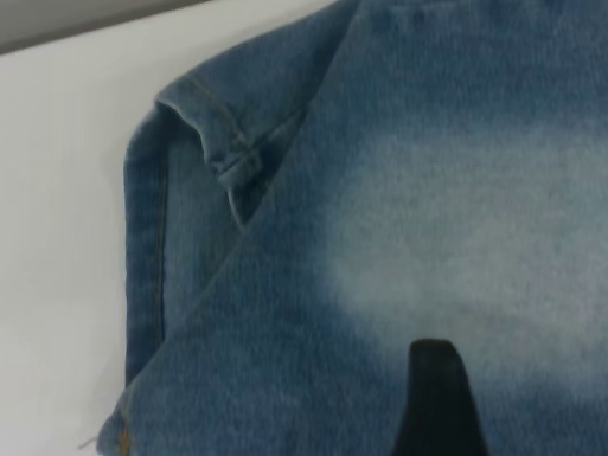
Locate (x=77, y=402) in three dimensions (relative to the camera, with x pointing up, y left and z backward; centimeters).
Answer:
(-6.8, 8.9, -28.9)

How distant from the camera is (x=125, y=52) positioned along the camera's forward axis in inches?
12.81

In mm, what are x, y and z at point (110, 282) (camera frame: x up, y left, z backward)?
(-22, 79, -300)

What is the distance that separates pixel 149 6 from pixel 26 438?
0.715 feet

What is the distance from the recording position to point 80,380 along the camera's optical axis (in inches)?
11.47

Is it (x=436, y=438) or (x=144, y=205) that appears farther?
(x=144, y=205)

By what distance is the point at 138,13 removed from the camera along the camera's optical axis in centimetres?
37.8

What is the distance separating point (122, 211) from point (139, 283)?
0.105 feet

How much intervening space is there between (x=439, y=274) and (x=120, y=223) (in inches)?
5.26

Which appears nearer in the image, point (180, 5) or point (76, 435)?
point (76, 435)

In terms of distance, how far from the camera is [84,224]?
30.7 cm

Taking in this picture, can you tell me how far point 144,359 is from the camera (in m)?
0.292

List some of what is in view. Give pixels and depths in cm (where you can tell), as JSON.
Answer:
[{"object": "faded leg", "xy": [497, 212]}, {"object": "hem", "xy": [217, 135], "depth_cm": 29.9}]

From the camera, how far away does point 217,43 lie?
0.323m

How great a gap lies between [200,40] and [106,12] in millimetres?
83

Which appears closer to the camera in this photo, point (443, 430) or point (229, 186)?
point (443, 430)

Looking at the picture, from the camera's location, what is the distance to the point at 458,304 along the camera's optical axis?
26.2cm

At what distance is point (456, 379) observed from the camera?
11.0 centimetres
